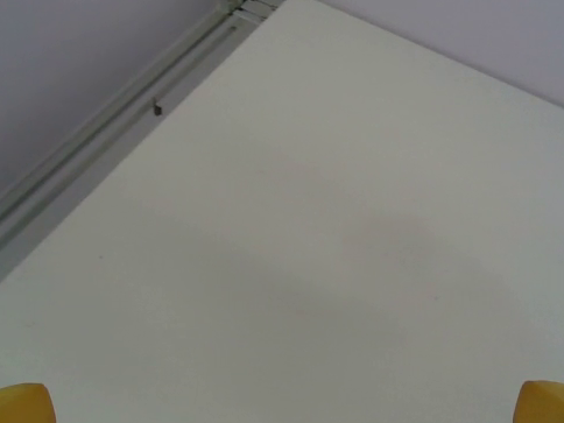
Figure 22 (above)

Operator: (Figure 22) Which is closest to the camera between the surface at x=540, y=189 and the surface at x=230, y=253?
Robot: the surface at x=230, y=253
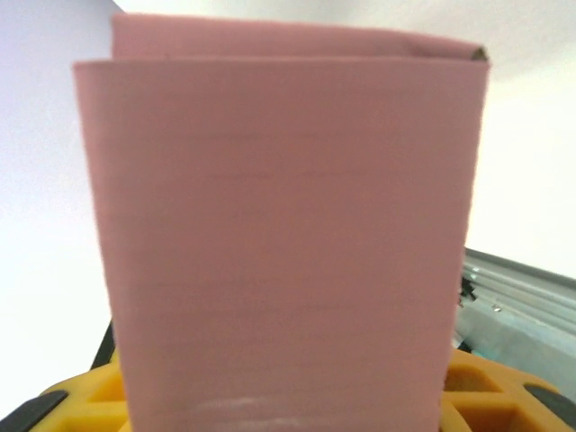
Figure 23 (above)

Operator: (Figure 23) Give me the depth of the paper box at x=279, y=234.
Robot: 4.7 cm
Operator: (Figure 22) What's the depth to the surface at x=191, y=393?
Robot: 30.6 cm
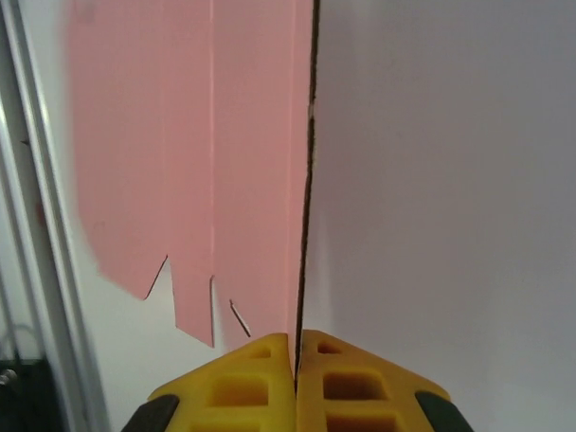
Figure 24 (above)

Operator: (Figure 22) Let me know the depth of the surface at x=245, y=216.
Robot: 39.7 cm
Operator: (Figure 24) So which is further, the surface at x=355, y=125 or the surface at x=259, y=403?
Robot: the surface at x=355, y=125
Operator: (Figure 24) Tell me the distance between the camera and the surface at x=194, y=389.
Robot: 6.7 cm
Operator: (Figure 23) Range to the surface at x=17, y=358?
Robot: 62.9 cm
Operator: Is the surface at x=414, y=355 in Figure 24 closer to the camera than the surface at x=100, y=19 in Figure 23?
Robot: yes
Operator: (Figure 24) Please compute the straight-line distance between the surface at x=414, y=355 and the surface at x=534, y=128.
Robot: 17.8 cm
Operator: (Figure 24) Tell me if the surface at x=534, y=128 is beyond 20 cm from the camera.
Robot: yes
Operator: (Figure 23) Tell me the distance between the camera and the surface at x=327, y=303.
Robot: 4.9 cm
